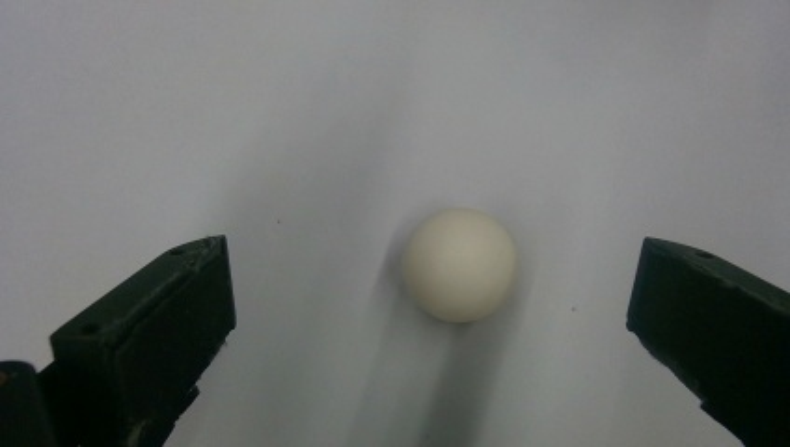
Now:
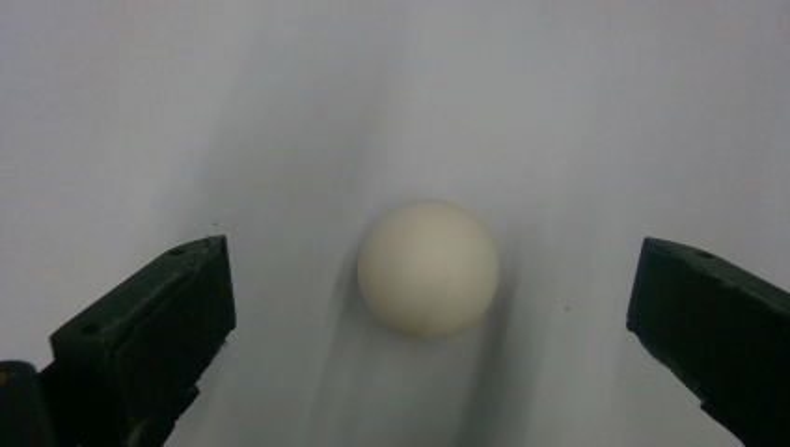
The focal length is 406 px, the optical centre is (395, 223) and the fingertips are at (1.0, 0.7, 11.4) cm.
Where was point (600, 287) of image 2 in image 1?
[605, 292]
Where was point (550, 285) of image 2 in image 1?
[561, 287]
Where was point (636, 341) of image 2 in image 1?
[636, 341]
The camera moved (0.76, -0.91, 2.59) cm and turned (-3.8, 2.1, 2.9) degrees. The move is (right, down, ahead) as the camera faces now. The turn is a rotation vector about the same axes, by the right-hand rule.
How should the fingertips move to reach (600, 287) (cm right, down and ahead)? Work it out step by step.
Same point in image 1: (605, 292)
Lens distortion: small
Without the rotation = (605, 292) rotated by (3.8, -2.1, -2.9) degrees = (587, 254)
Shift in y = 254 - 287 = -33 px
Pixels from centre = 254 - 223 = 31 px
Depth = (focal length * move down - pixels from centre * move ahead) / shift = (406 * (-0.91) - 31 * 2.59) / (-33) = (-369.46 - 80.29) / (-33) = -449.75 / (-33) = 13.6 cm
Right of the camera = (x - centre x) * depth / focal length = (600 - 395) * 13.6 / 406 = 6.9 cm
Down from the camera = (y - centre y) * depth / focal length = (287 - 223) * 13.6 / 406 = 2.1 cm
From the fingertips = (right, down, depth) - fingertips = (6.9, 2.1, 13.6) - (1.0, 0.7, 11.4) = (5.9, 1.4, 2.2) cm
Between the fingers? no
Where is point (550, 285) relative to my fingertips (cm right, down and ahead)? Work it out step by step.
Same point in image 1: (561, 287)
Lens distortion: small
Without the rotation = (561, 287) rotated by (3.8, -2.1, -2.9) degrees = (545, 251)
Shift in y = 251 - 285 = -34 px
Pixels from centre = 251 - 223 = 28 px
Depth = (focal length * move down - pixels from centre * move ahead) / shift = (406 * (-0.91) - 28 * 2.59) / (-34) = (-369.46 - 72.52) / (-34) = -441.98 / (-34) = 13.0 cm
Right of the camera = (x - centre x) * depth / focal length = (550 - 395) * 13.0 / 406 = 5.0 cm
Down from the camera = (y - centre y) * depth / focal length = (285 - 223) * 13.0 / 406 = 2.0 cm
From the fingertips = (right, down, depth) - fingertips = (5.0, 2.0, 13.0) - (1.0, 0.7, 11.4) = (4.0, 1.3, 1.6) cm
Between the fingers? maybe
